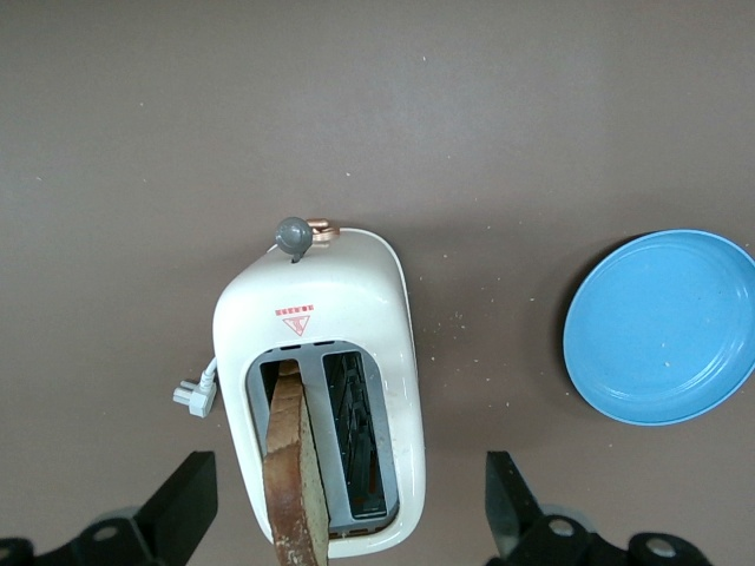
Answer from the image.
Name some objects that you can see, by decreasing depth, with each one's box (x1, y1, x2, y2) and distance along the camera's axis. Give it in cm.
blue plate: [564, 230, 755, 426], 45.6 cm
white toaster: [214, 229, 425, 558], 28.3 cm
bread slice: [263, 362, 329, 566], 23.9 cm

